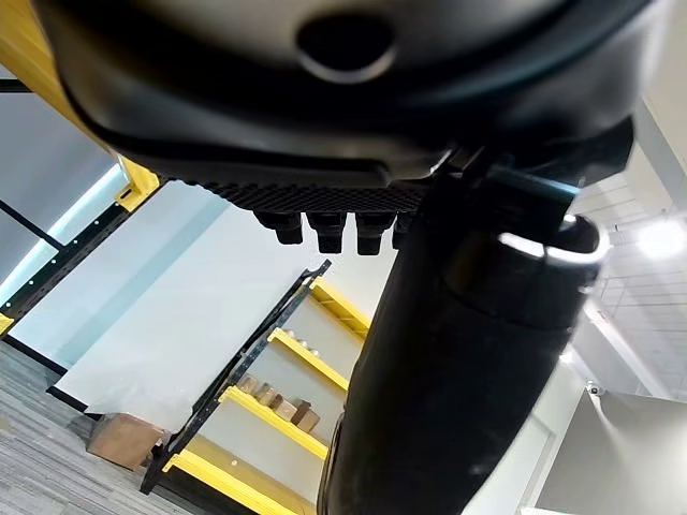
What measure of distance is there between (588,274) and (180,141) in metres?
0.085

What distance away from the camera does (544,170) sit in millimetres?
61

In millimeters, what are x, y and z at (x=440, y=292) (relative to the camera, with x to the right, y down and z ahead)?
(18, 4, 70)

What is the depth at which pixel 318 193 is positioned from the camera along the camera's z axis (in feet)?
0.259

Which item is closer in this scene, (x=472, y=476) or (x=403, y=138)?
(x=403, y=138)

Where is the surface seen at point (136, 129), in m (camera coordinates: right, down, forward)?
(-0.041, -0.027, 0.060)

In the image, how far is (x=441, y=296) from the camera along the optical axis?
70 mm

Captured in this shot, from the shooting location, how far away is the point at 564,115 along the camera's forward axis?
0.055m

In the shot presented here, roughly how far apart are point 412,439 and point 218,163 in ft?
0.253

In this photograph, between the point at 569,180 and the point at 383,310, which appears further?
the point at 383,310

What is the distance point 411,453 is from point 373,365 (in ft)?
0.076

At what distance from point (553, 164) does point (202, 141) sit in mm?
66

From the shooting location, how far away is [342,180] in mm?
68

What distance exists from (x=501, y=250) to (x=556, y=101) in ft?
0.086

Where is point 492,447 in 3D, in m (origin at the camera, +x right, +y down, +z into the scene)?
(0.033, 0.043, 0.081)

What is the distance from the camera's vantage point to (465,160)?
63mm

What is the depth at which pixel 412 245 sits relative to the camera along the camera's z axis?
75 millimetres

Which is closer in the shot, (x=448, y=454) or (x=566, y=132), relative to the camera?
(x=566, y=132)

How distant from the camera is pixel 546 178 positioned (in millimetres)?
62

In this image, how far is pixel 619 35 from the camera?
4.8cm

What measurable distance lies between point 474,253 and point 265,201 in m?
0.054
